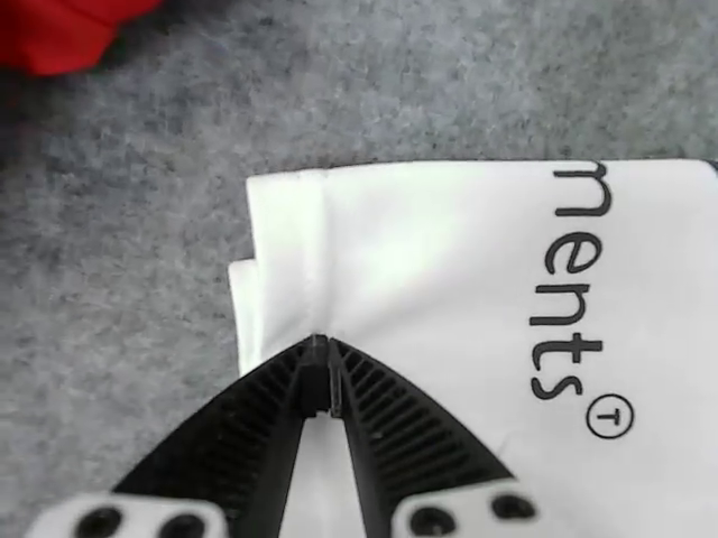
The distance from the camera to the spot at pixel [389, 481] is 3.3 inches.
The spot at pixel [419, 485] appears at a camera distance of 3.2 inches.
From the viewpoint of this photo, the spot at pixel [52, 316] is 4.8 inches away.
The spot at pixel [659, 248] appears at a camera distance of 4.8 inches.
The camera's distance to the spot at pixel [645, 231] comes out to 4.8 inches.
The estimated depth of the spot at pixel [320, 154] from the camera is 4.8 inches.
